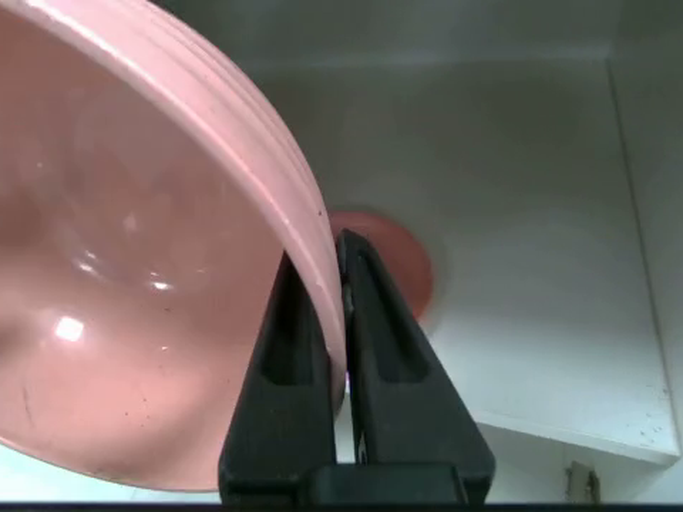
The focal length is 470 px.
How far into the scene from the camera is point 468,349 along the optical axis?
0.339m

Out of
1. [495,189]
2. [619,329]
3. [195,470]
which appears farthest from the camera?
[495,189]

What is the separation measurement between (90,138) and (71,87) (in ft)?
0.054

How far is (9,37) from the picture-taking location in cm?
9.8

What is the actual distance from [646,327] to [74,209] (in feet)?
1.139

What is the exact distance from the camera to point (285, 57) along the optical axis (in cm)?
67.0

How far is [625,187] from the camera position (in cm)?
41.0

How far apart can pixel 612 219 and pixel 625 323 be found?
0.098 meters

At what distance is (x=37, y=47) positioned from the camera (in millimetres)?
101

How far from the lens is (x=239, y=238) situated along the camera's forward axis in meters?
0.135

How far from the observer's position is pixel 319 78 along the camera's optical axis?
60.9cm

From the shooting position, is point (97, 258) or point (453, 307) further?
point (453, 307)

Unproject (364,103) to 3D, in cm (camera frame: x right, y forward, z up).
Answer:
(2.8, 55.8, 18.1)

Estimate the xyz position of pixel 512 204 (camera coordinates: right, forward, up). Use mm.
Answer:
(148, 418, 44)

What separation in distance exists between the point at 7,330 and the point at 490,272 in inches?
12.83

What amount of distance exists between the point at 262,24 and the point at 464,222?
43.1cm

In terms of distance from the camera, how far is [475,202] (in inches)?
16.80

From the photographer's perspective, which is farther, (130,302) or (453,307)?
(453,307)

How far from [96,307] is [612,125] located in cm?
47.9

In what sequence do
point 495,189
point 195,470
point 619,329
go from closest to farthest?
point 195,470, point 619,329, point 495,189

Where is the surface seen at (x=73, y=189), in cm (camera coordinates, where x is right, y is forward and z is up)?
(-8.2, 13.6, 2.0)

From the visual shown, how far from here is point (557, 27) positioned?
1.892ft
